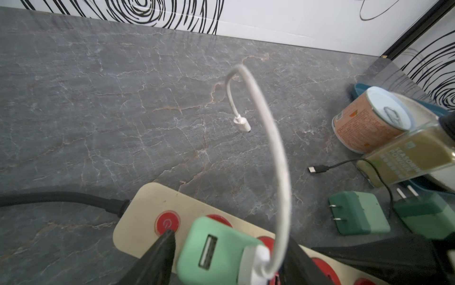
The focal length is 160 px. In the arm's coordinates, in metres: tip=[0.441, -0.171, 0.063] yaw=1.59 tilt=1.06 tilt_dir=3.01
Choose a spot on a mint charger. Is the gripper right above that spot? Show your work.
Mint charger: pixel (211, 236)
Going straight down, the gripper lands at: (226, 234)
Gap right in the picture ≈ -0.012 m
Gap up in the picture ≈ -0.003 m
Picture right, in the arm's axes = (cos(yaw), sin(yaw)) = (cos(1.59), sin(1.59)) = (-0.019, 1.000)
Picture up, in the arm's axes = (-sin(yaw), cos(yaw)) = (-1.000, -0.019)
Move = gap right × picture right + gap up × picture up = -0.012 × (-0.019, 1.000) + (-0.003) × (-1.000, -0.019) = (0.003, -0.012) m
New position = tip + move = (0.441, -0.171) + (0.003, -0.012) = (0.444, -0.183) m
Length of the move = √(0.003² + (-0.012)²) = 0.012 m
Lined up (within 0.02 m)? 0.012 < 0.02, so yes
